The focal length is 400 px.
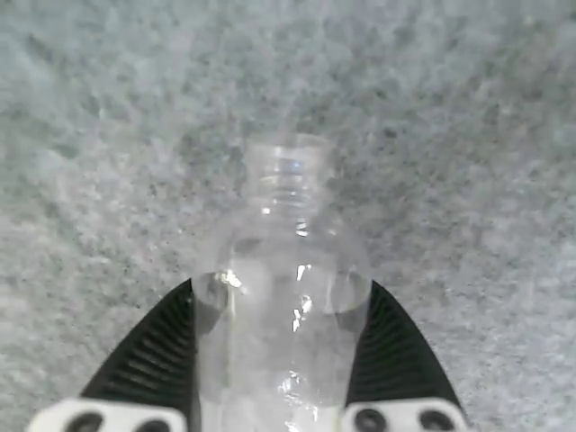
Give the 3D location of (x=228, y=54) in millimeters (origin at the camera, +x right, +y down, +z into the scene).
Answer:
(-17, -40, 99)

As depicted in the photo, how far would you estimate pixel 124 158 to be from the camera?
0.376 ft

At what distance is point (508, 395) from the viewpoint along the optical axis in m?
0.145

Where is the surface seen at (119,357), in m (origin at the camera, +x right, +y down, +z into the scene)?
(-0.039, 0.031, 0.089)

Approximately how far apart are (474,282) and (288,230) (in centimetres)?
6.0

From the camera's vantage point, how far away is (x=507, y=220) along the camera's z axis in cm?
11.3

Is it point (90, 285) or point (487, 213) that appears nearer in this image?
point (487, 213)

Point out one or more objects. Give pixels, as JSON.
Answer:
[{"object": "clear bottle", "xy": [283, 271]}]

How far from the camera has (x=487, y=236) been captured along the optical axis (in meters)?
0.116

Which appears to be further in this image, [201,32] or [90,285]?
[90,285]

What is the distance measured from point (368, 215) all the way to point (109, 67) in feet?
0.258

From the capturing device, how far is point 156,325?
102mm

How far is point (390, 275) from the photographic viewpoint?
124mm

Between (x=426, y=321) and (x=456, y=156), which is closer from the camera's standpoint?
(x=456, y=156)

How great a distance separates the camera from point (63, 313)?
0.145 m

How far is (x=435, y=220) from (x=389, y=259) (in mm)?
18

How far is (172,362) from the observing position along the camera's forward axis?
9.1cm

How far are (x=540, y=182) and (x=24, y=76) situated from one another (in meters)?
0.138
